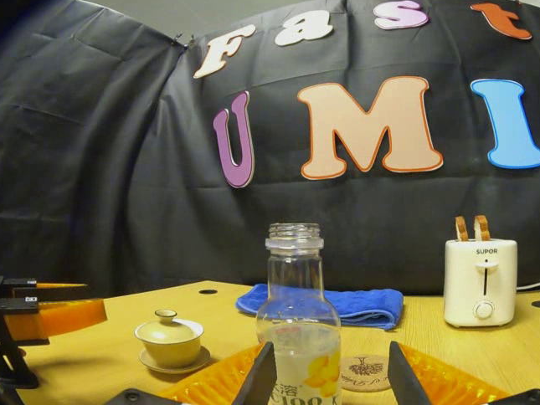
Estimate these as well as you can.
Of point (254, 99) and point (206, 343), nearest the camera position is point (206, 343).
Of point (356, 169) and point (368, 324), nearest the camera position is point (368, 324).
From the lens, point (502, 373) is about 14.2 centimetres away.
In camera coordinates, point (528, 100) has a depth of 37.2 centimetres.
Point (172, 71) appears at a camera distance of 108.7 centimetres.
